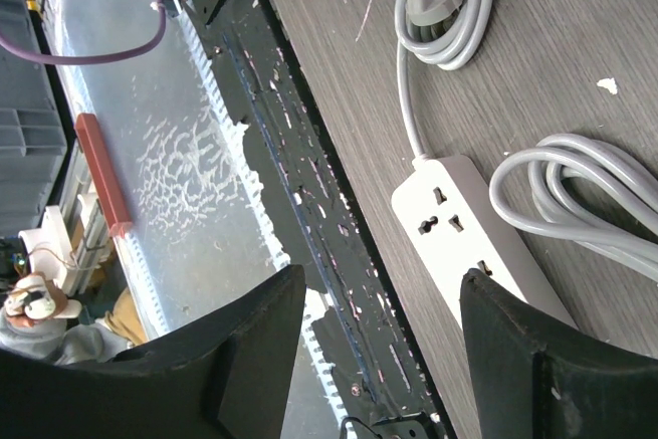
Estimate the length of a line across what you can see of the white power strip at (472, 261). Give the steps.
Real size ≈ 5.7 cm
Edges: (436, 284), (518, 233)
Apparent size = sqrt((518 - 436)^2 + (284 - 233)^2) = 97 px
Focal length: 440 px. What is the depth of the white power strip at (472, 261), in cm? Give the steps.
Distance = focal length * real size / apparent size = 440 * 5.7 / 97 = 25.9 cm
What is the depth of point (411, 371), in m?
0.334
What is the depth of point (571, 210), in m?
0.216
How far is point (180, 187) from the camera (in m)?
0.544
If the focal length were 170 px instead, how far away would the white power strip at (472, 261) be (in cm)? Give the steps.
Distance = focal length * real size / apparent size = 170 * 5.7 / 97 = 10.0 cm
